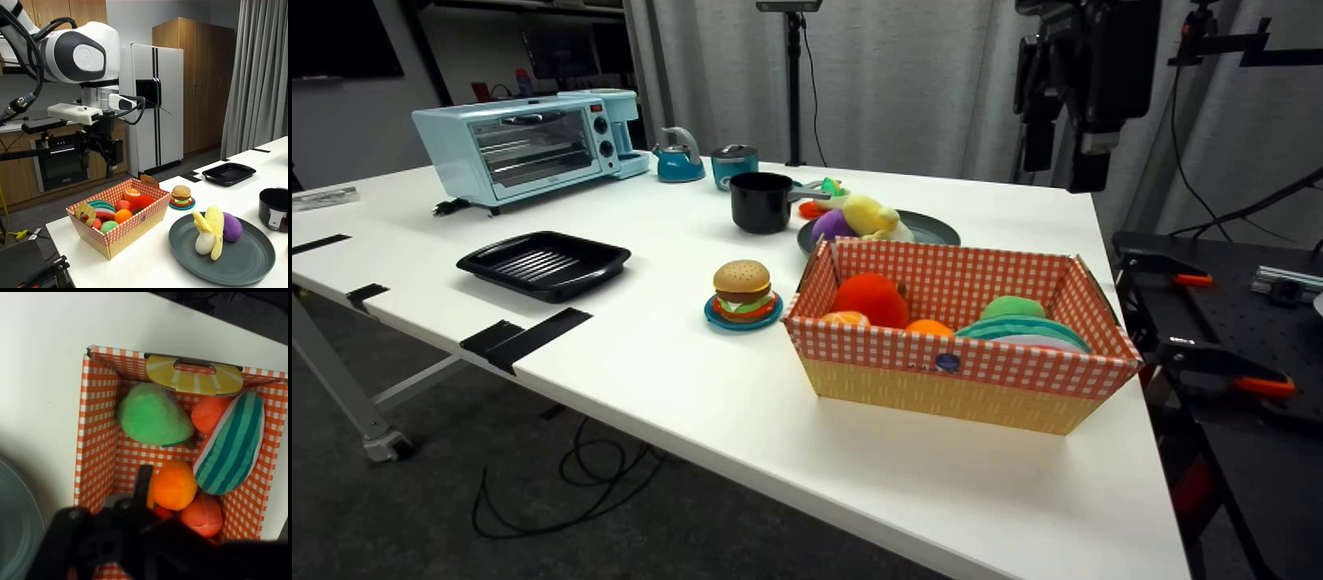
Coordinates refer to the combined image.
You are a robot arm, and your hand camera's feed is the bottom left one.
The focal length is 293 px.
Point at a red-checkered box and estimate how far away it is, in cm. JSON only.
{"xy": [96, 428], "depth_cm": 27.8}
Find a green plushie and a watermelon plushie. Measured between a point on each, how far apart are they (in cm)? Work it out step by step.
Green plushie: at (153, 416), depth ≈ 28.8 cm
Watermelon plushie: at (233, 441), depth ≈ 26.7 cm
Gap across the image ≈ 7.8 cm
Depth gap = 28.8 − 26.7 = 2.1 cm
Distance = √(gap across the image² + depth gap²) = √(7.8² + 2.1²) = 8.1 cm
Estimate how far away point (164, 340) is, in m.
0.34
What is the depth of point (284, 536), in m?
1.29
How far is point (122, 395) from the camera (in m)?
0.34
